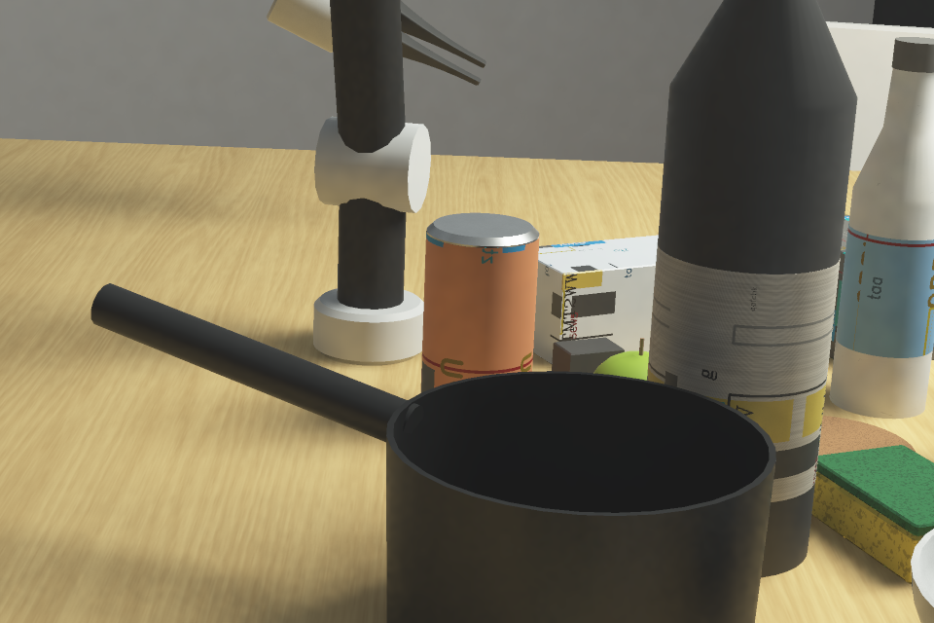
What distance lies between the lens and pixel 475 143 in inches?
183.11

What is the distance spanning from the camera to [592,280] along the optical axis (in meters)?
1.098

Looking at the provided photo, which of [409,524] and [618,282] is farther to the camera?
[618,282]

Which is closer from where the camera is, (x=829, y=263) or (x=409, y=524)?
(x=409, y=524)

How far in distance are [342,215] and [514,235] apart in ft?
0.578

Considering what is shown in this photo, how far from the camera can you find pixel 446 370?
3.181ft

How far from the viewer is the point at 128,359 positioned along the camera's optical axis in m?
1.089

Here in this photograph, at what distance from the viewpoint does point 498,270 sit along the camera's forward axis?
94.7cm

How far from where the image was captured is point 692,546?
2.186ft

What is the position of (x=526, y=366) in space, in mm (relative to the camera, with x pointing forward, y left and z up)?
(981, -35, -32)

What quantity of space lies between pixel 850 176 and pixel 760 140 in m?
1.007

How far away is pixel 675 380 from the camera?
0.803 metres

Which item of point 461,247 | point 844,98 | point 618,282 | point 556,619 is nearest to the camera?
point 556,619

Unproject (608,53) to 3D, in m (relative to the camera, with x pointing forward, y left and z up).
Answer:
(4.837, -0.410, 0.749)

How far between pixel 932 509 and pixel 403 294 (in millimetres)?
413

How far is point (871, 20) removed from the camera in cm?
542.8

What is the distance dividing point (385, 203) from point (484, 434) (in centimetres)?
30.5
